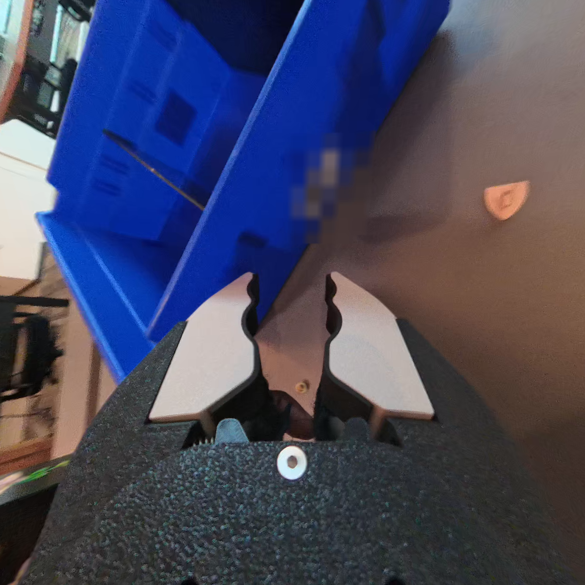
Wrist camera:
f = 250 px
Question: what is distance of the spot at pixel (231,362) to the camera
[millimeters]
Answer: 76 mm

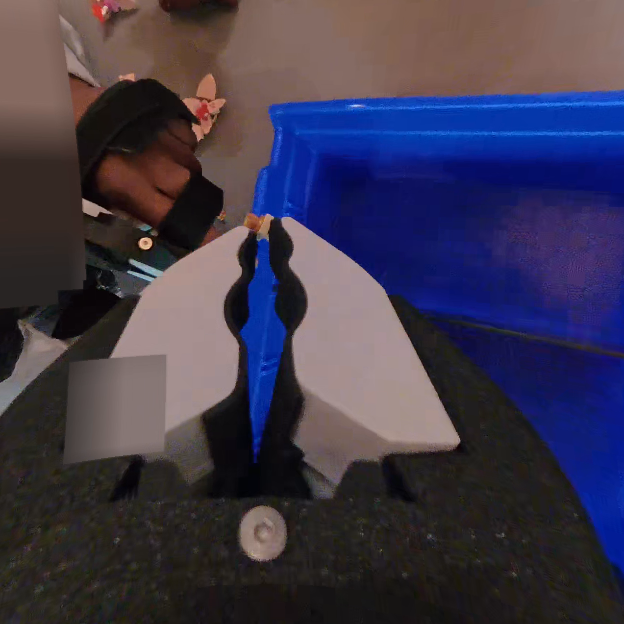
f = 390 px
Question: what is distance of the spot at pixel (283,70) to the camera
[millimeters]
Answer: 288 mm

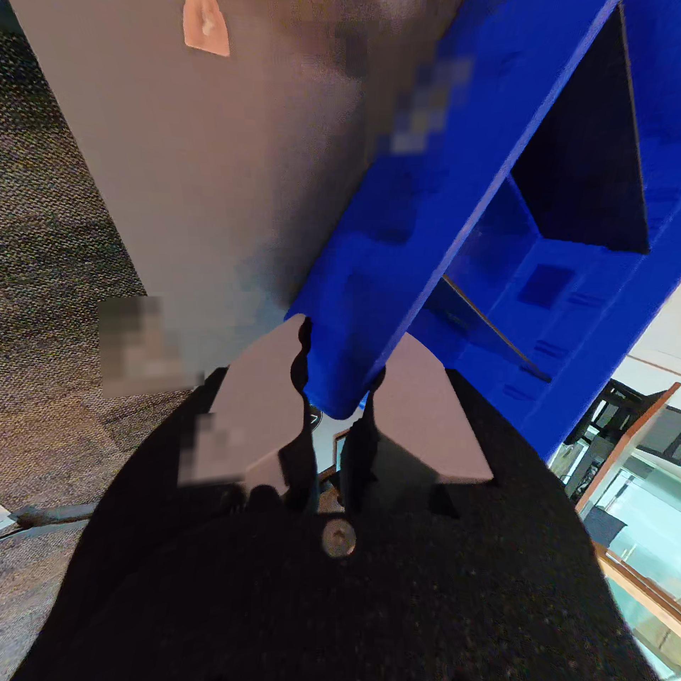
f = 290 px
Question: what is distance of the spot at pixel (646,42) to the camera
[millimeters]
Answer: 189 mm

